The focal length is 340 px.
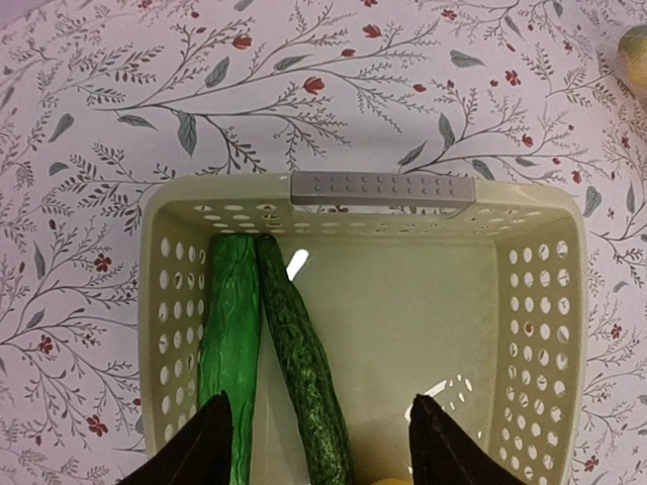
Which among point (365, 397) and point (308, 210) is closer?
point (308, 210)

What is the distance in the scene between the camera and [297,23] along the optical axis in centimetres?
24.7

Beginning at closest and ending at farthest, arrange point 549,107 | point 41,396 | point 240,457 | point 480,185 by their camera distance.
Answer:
point 480,185 < point 240,457 < point 41,396 < point 549,107

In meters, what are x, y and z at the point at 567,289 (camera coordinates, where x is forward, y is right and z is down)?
(0.144, 0.126, 0.026)

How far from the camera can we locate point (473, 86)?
0.241 meters

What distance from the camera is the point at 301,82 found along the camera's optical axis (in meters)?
0.238

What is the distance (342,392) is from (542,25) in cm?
38.4

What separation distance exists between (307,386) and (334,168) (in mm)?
139

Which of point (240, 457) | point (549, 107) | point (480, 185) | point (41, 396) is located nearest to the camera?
point (480, 185)

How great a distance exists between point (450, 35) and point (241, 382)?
1.007ft

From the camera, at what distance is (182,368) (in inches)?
6.31

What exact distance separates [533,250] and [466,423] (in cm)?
12.6

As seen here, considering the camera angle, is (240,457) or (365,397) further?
(365,397)

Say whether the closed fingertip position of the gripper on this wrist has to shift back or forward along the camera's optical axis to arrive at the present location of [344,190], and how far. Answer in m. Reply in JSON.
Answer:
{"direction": "forward", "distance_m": 0.045}

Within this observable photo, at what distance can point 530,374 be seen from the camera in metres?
0.167

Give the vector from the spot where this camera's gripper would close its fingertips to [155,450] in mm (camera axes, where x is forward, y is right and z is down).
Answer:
(29, -75, 44)

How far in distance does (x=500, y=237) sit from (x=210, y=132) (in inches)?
8.38

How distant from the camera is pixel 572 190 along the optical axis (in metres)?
0.229

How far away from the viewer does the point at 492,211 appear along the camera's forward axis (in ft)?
0.497

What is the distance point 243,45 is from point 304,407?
0.862 feet

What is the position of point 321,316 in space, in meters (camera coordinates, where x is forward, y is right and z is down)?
(0.210, 0.001, 0.049)

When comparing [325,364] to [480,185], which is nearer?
[480,185]

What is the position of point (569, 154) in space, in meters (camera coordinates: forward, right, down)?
(0.234, 0.211, -0.071)

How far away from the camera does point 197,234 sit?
18.4cm

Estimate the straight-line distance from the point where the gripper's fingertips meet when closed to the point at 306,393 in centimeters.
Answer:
9.0

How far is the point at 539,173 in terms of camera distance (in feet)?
0.757

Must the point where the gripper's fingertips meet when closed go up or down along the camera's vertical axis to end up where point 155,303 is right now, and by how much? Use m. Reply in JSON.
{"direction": "up", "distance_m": 0.023}
